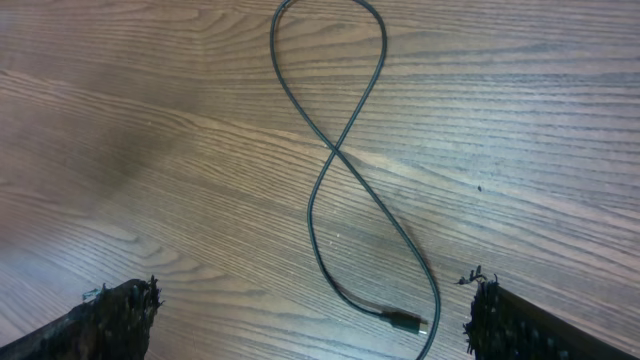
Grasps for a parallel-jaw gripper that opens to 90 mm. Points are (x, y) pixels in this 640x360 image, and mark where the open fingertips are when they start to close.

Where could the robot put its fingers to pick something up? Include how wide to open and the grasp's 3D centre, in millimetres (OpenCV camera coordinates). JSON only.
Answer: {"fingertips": [[322, 170], [360, 141]], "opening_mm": 46, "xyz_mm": [23, -21, 315]}

